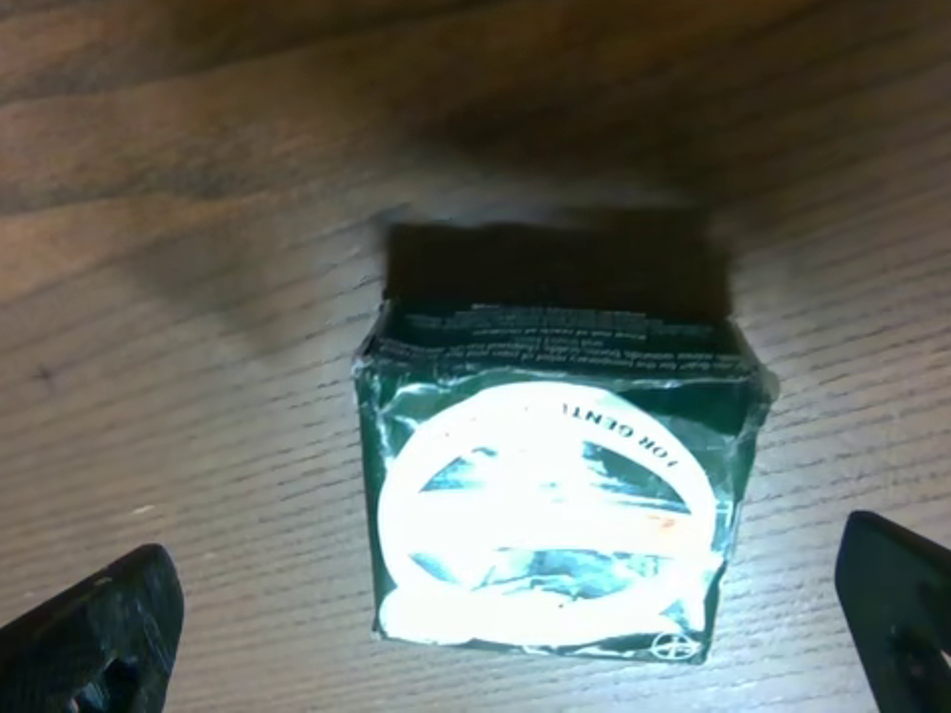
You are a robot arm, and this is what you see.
Find how much the packet at pixel (554,484) is above or below the end effector axis, per the wrist camera.
Up by 8 millimeters

Sideways, where's the packet at pixel (554,484) compared to the fingertips?
Right by 11 millimeters

How far ahead along the tool axis is the packet at pixel (554,484) from the TCP?
15 millimeters

